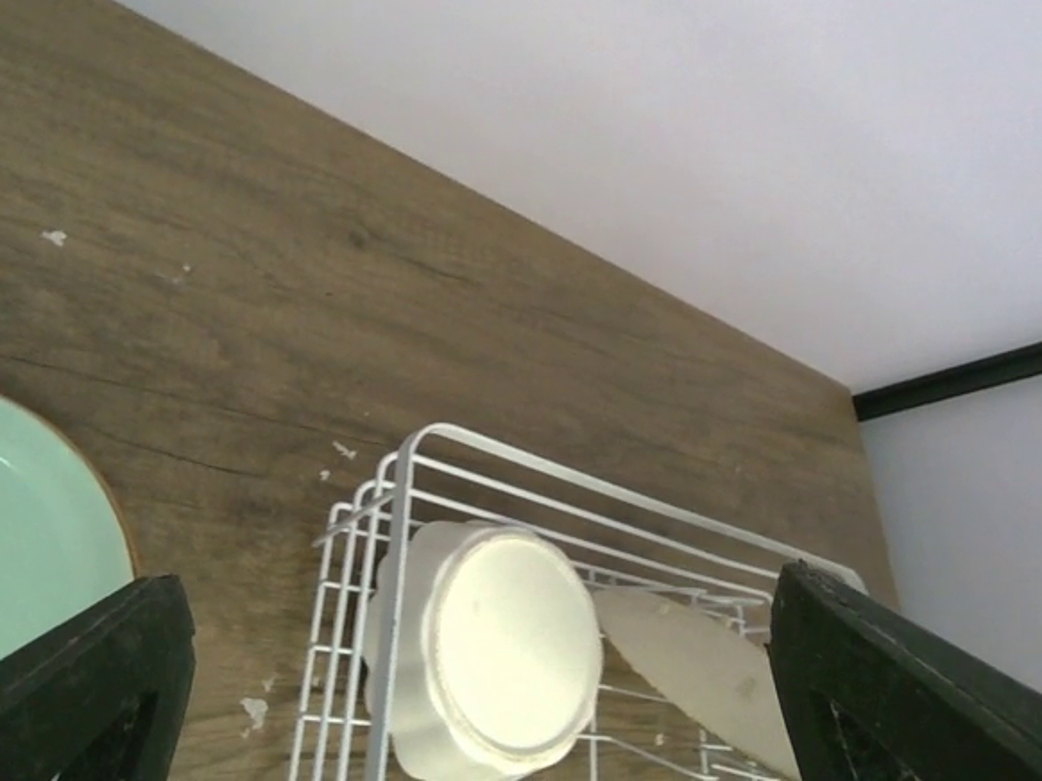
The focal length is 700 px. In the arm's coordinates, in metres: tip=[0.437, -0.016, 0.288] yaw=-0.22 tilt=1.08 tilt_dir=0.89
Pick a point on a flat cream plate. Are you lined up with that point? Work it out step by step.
Flat cream plate: pixel (693, 665)
Going straight down, the gripper lands at: (61, 684)
Gap right in the image ≈ 0.289 m
Gap up in the image ≈ 0.012 m
Image right, in the arm's axes = (cos(yaw), sin(yaw)) = (cos(-0.22), sin(-0.22)) = (0.976, -0.218)
Image up, in the arm's axes = (-sin(yaw), cos(yaw)) = (0.218, 0.976)
Move = gap right × image right + gap up × image up = 0.289 × (0.976, -0.218) + 0.012 × (0.218, 0.976) = (0.285, -0.051) m
Target = tip + move = (0.437, -0.016) + (0.285, -0.051) = (0.722, -0.067) m
Distance to move = √(0.285² + (-0.051)²) = 0.290 m
Lined up (within 0.02 m)? 0.290 ≥ 0.02, so no
